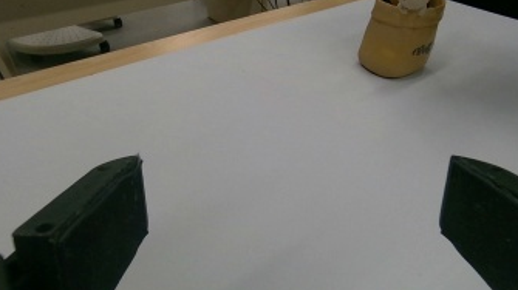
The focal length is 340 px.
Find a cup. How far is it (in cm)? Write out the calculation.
Location: (401, 31)
Opposite edges: (370, 22), (433, 43)
Apparent size = √((433 - 370)² + (43 - 22)²) = 66 px
True size ≈ 7.3 cm
Distance = focal length × true size / apparent size = 340 × 7.3 / 66 = 37.6 cm
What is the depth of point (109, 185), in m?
0.077
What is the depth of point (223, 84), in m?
0.378
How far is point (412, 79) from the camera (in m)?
0.385
